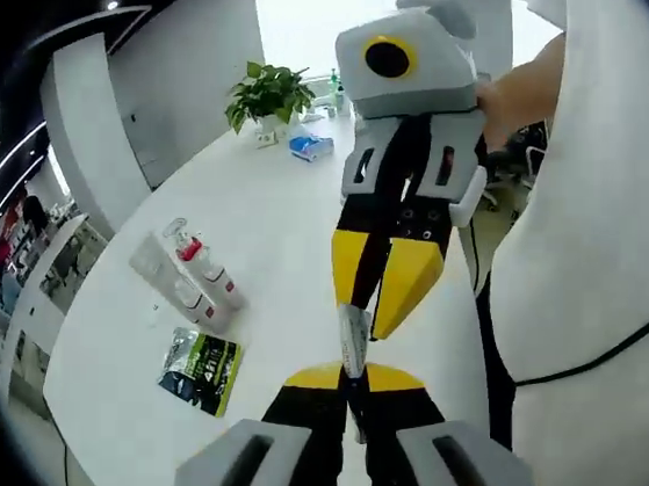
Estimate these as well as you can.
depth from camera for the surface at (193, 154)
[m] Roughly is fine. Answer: That's 2.60 m.
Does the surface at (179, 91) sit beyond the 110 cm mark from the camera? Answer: yes
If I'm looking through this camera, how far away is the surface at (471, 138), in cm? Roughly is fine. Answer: Maybe 10 cm.
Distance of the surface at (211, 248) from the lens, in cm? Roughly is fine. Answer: It's about 51 cm away.
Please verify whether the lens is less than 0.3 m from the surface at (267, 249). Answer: no
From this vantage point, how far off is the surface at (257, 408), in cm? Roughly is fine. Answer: About 26 cm from the camera.
